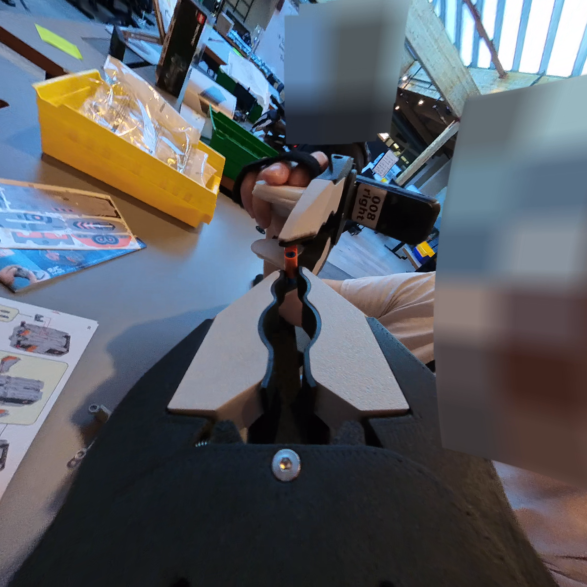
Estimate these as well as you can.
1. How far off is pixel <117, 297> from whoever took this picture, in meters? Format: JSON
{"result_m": 0.347}
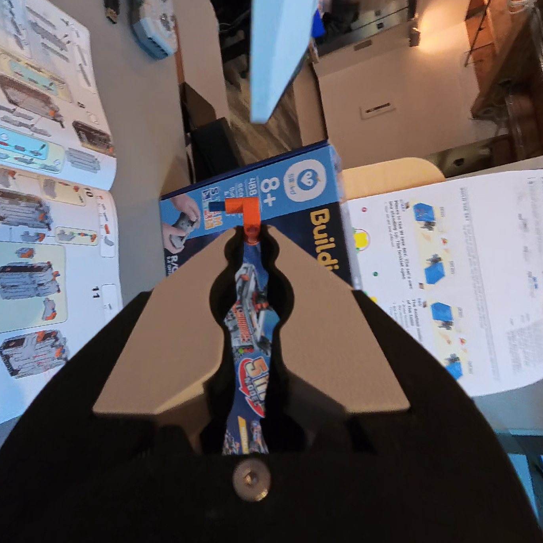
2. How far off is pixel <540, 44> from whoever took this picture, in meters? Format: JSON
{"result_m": 3.528}
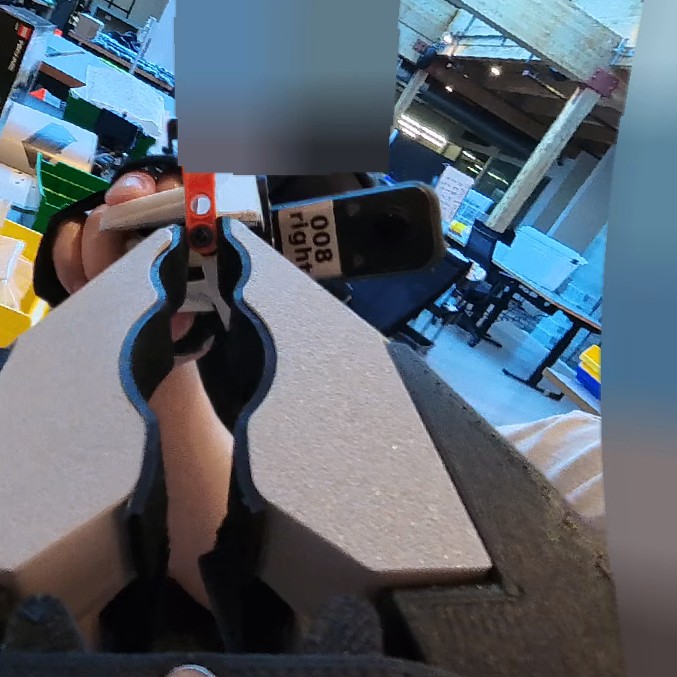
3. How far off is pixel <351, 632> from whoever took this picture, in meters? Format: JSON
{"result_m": 0.063}
